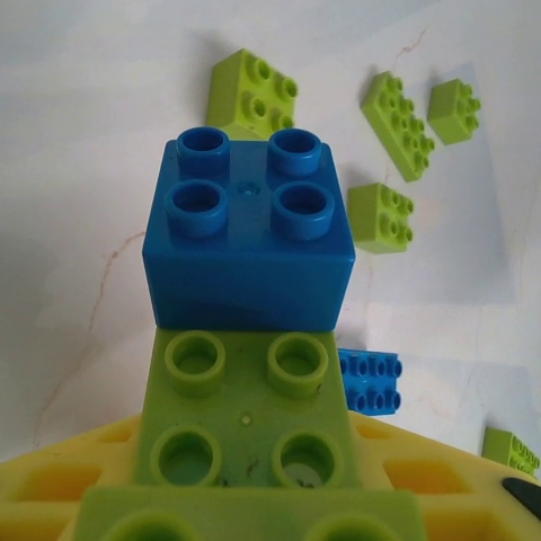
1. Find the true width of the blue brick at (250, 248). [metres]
0.031 metres
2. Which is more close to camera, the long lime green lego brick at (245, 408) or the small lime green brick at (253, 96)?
the long lime green lego brick
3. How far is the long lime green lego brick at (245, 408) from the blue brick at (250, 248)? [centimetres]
2.4 centimetres
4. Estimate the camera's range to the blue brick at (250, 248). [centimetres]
6.5 centimetres
